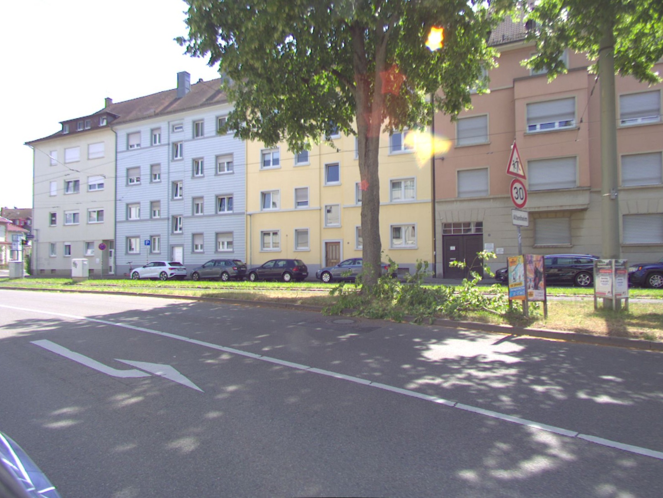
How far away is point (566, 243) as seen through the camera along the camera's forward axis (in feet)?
74.1

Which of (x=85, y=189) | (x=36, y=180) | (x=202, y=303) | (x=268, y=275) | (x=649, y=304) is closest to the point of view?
(x=649, y=304)

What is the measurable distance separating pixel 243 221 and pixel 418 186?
13857mm

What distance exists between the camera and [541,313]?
7.89 m

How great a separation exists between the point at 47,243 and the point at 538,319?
4795 cm

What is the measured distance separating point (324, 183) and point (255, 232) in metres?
6.58

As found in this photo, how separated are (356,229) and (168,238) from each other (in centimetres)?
1732

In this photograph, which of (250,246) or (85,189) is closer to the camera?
(250,246)

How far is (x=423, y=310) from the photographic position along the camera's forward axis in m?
8.76

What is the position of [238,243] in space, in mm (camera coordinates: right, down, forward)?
(-7217, -384, 32257)

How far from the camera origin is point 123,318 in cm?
970

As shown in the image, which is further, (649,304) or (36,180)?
(36,180)

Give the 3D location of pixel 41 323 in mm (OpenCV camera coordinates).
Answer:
(-6270, 1576, 9107)

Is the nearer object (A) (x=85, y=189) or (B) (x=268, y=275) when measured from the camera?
(B) (x=268, y=275)

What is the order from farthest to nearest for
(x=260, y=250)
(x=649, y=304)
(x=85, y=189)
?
(x=85, y=189) → (x=260, y=250) → (x=649, y=304)

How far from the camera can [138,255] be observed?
36.8 metres

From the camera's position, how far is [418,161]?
2629cm

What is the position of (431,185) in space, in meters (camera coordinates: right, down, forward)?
(6.36, -3.90, 25.98)

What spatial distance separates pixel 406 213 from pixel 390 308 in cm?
1794

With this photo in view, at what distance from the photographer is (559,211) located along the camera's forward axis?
2276 centimetres

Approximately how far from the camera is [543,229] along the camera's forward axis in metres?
23.2

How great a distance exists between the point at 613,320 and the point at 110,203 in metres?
40.8

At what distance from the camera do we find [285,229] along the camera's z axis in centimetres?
3043
